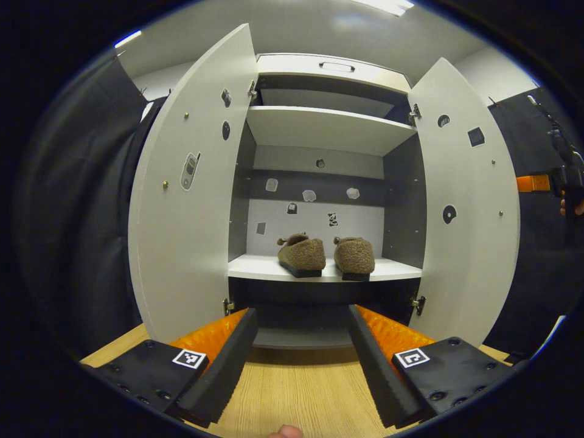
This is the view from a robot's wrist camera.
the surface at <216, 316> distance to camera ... 34 cm.
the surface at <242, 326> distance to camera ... 11 cm.
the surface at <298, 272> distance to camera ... 41 cm.
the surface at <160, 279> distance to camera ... 18 cm.
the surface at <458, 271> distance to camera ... 28 cm.
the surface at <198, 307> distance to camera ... 27 cm.
